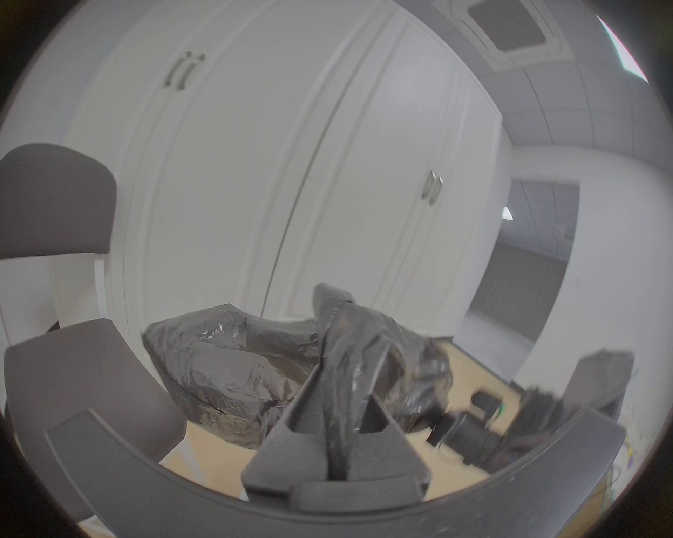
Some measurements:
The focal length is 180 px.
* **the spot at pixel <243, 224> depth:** 38.6 cm
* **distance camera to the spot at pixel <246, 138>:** 32.4 cm
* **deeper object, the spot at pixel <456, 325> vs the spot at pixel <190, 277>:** The spot at pixel <456, 325>
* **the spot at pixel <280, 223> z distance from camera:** 41.8 cm
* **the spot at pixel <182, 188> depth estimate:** 30.6 cm
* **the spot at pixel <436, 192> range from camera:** 55.8 cm
